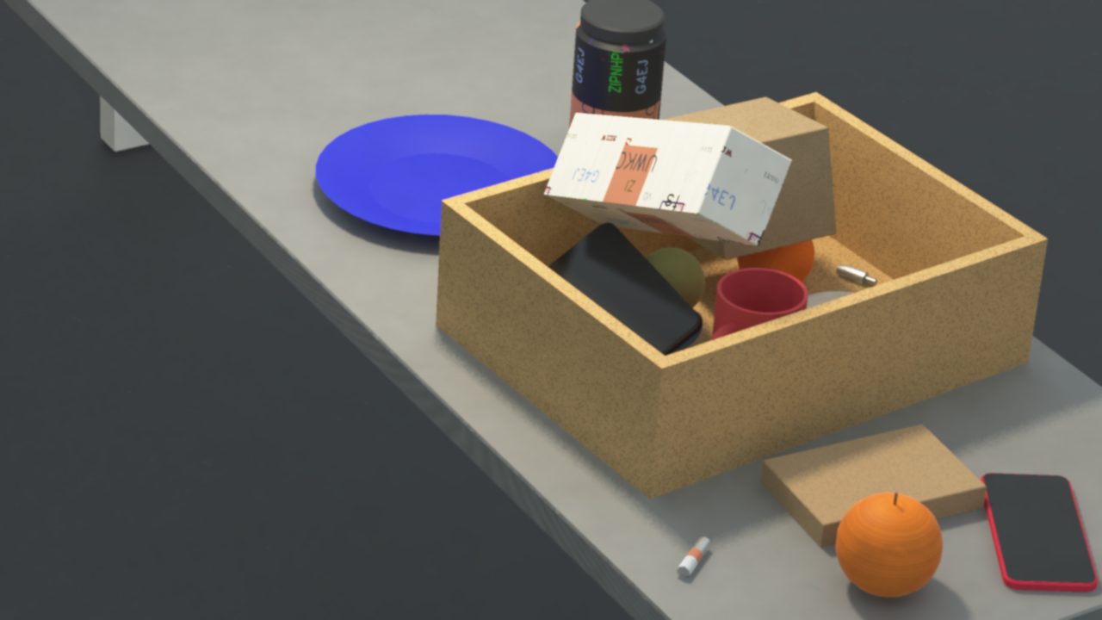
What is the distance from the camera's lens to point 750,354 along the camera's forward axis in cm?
250.7

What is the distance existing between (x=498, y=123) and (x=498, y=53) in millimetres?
184

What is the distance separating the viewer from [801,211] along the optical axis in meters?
2.693

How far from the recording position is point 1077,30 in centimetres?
479.5

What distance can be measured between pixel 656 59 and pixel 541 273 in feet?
1.361

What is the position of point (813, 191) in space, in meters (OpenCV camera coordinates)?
(0.218, -0.099, 2.692)

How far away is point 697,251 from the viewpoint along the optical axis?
9.340 ft

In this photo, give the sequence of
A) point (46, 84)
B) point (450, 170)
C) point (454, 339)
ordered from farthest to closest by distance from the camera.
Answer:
point (46, 84) → point (450, 170) → point (454, 339)

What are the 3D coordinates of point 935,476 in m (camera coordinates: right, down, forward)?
(0.300, 0.130, 2.527)

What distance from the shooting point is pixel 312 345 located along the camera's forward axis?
3.909 metres

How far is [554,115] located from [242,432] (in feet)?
2.740

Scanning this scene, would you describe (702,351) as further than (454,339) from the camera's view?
No

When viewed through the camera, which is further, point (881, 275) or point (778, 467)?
point (881, 275)

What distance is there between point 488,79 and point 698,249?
14.44 inches

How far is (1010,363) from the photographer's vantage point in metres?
2.710

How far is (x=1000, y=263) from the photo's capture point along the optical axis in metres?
2.641

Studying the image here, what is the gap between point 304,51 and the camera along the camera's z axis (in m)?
3.143
